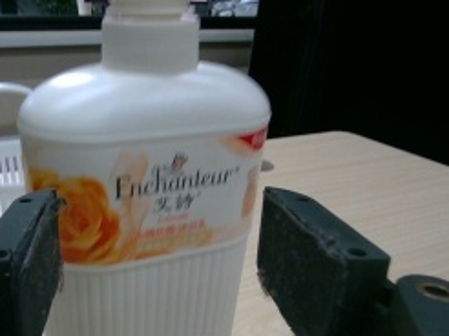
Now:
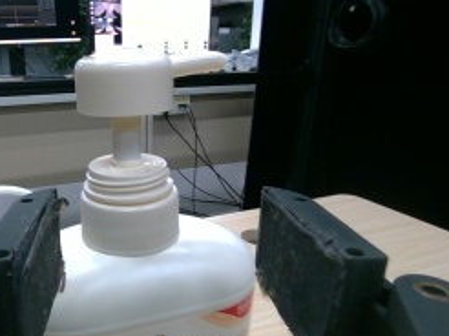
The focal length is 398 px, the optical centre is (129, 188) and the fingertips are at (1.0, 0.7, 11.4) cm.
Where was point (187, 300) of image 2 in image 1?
[206, 118]
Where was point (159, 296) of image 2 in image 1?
[179, 112]
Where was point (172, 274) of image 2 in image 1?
[191, 94]
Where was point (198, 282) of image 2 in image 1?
[217, 103]
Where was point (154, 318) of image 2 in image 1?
[174, 133]
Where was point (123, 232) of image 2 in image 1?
[142, 48]
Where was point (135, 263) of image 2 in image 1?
[155, 81]
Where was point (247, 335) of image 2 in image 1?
[258, 173]
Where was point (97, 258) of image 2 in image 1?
[116, 77]
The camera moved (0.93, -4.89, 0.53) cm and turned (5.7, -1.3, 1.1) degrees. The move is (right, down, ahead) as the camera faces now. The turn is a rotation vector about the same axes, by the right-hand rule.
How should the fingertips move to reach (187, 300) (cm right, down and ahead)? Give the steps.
Same point in image 1: (206, 118)
Lens distortion: small
Corrected for the turn = (206, 118) rotated by (-5.7, 1.3, -1.1) degrees = (213, 156)
Shift in y = 156 - 300 = -144 px
Pixels from centre = 156 - 188 = -32 px
Depth = (focal length * move down - pixels from centre * move ahead) / shift = (398 * (-4.89) - (-32) * 0.53) / (-144) = (-1946.22 - (-16.96)) / (-144) = -1929.26 / (-144) = 13.4 cm
Right of the camera = (x - centre x) * depth / focal length = (187 - 129) * 13.4 / 398 = 2.0 cm
Down from the camera = (y - centre y) * depth / focal length = (300 - 188) * 13.4 / 398 = 3.8 cm
Offset = (right, down, depth) - fingertips = (2.0, 3.8, 13.4) - (1.0, 0.7, 11.4) = (1.0, 3.1, 2.0) cm
Between the fingers? no
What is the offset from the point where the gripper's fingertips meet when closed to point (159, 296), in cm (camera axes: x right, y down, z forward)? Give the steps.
Same point in image 1: (179, 112)
Lens distortion: small
Corrected for the turn = (179, 112) rotated by (-5.7, 1.3, -1.1) degrees = (186, 151)
Shift in y = 151 - 296 = -145 px
Pixels from centre = 151 - 188 = -37 px
Depth = (focal length * move down - pixels from centre * move ahead) / shift = (398 * (-4.89) - (-37) * 0.53) / (-145) = (-1946.22 - (-19.61)) / (-145) = -1926.61 / (-145) = 13.3 cm
Right of the camera = (x - centre x) * depth / focal length = (159 - 129) * 13.3 / 398 = 1.0 cm
Down from the camera = (y - centre y) * depth / focal length = (296 - 188) * 13.3 / 398 = 3.6 cm
Offset = (right, down, depth) - fingertips = (1.0, 3.6, 13.3) - (1.0, 0.7, 11.4) = (0.0, 2.9, 1.9) cm
Between the fingers? no
